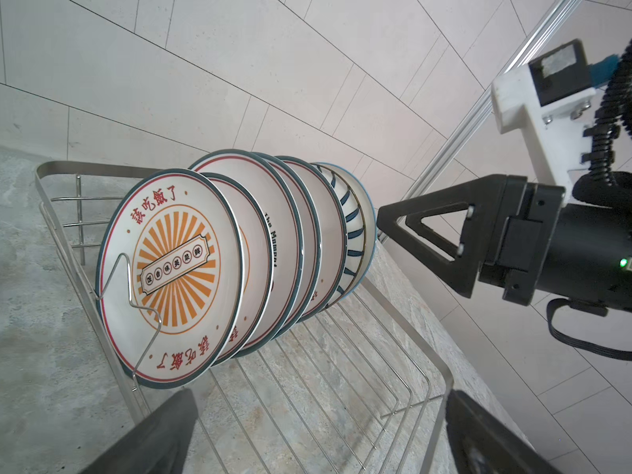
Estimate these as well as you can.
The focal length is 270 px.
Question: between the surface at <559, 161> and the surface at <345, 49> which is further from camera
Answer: The surface at <345, 49>

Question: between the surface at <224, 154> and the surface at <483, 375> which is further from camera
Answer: The surface at <483, 375>

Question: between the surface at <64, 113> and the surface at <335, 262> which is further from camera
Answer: The surface at <64, 113>

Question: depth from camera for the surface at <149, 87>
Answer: About 426 millimeters

